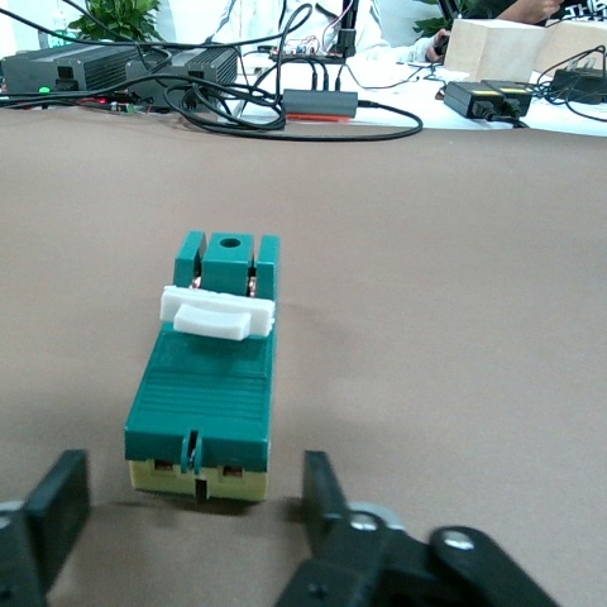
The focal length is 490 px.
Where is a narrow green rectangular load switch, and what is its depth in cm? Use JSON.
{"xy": [199, 420], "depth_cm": 14.7}
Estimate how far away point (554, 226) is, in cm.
34.1
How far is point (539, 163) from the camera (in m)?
0.461
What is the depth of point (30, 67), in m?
0.664
